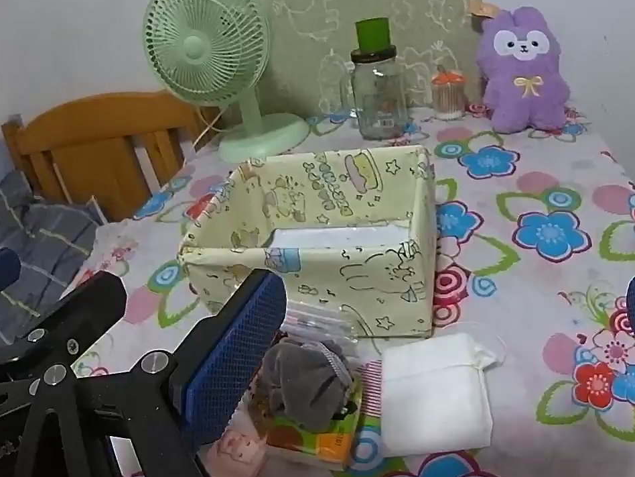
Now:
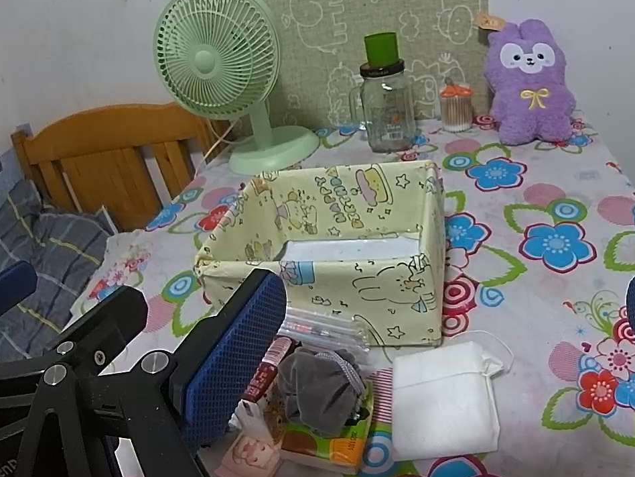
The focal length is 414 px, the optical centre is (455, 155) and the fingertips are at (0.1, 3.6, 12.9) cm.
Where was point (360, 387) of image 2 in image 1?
[348, 380]
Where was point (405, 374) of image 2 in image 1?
[395, 366]
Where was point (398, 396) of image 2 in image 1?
[388, 389]
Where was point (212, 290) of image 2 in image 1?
[196, 279]
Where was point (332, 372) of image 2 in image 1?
[318, 363]
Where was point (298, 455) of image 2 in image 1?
[284, 450]
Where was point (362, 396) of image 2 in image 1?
[349, 389]
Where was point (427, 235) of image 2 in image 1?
[417, 222]
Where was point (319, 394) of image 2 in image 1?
[304, 386]
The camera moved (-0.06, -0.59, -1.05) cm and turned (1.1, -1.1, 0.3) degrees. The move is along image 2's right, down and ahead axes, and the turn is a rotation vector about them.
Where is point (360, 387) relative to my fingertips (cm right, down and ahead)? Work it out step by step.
In image 1: (348, 380)
Lens distortion: too large to triangulate
Depth ≈ 24.6 cm
Right of the camera ≈ -6.5 cm
Down from the camera ≈ 15.8 cm
Offset = (right, down, depth) − fingertips = (-6.5, 15.8, 24.6) − (0.1, 3.6, 12.9) = (-6.6, 12.2, 11.7) cm
Would the fingertips close on that exact spot? no
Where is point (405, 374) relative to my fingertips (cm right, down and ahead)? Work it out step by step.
In image 1: (395, 366)
Lens distortion: too large to triangulate
Depth ≈ 27.2 cm
Right of the camera ≈ -3.6 cm
Down from the camera ≈ 16.1 cm
Offset = (right, down, depth) − fingertips = (-3.6, 16.1, 27.2) − (0.1, 3.6, 12.9) = (-3.7, 12.5, 14.3) cm
Would the fingertips close on that exact spot? no
